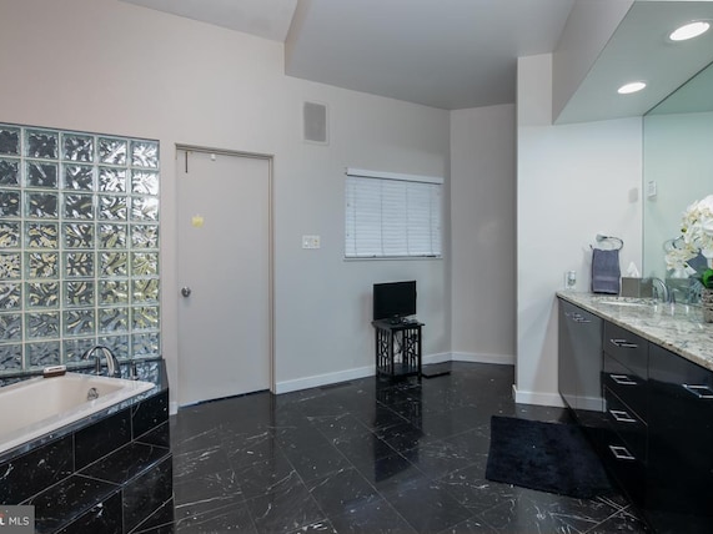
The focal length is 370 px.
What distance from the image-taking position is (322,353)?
3.46 metres

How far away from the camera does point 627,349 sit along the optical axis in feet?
5.60

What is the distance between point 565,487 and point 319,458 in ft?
4.32

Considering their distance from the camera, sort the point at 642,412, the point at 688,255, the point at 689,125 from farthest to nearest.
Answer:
the point at 689,125 > the point at 688,255 > the point at 642,412

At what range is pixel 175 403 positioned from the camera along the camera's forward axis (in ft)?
9.31

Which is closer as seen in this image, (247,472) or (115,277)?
(247,472)

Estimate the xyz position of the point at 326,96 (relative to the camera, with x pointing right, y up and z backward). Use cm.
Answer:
(-28, 158, -342)

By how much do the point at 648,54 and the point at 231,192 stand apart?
2.84 m

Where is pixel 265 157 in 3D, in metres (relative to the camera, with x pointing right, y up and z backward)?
(-0.80, 0.96, -3.22)

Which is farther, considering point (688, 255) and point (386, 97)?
point (386, 97)

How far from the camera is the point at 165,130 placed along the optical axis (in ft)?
8.97

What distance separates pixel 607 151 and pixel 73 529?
12.3ft

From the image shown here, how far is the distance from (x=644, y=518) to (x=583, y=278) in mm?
1748

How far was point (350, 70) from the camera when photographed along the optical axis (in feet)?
10.5

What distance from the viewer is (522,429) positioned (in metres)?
2.55

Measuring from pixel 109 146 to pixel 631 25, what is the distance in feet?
10.2

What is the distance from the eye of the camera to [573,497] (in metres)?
1.84

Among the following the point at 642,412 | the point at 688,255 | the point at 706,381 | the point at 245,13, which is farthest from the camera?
the point at 245,13

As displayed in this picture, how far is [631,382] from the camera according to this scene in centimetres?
165

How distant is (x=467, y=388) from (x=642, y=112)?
99.3 inches

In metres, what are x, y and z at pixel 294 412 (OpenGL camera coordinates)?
(-0.49, -1.12, -2.84)

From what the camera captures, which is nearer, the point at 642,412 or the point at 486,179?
the point at 642,412

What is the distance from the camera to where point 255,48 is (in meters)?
3.07
